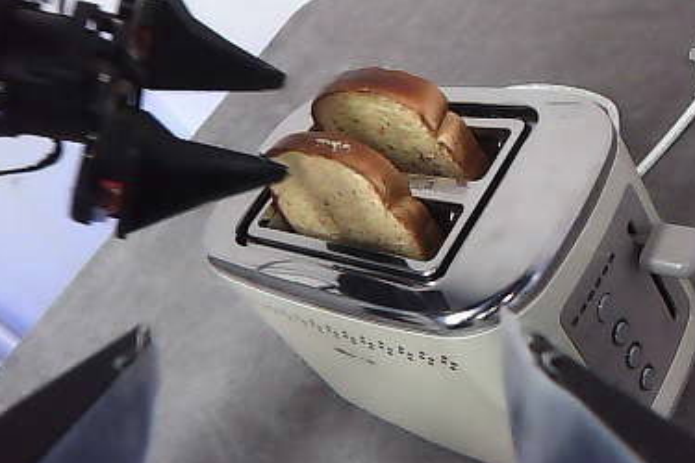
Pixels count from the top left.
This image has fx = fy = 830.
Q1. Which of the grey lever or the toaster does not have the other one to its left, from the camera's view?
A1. The toaster

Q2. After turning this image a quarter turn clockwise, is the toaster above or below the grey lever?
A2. Above

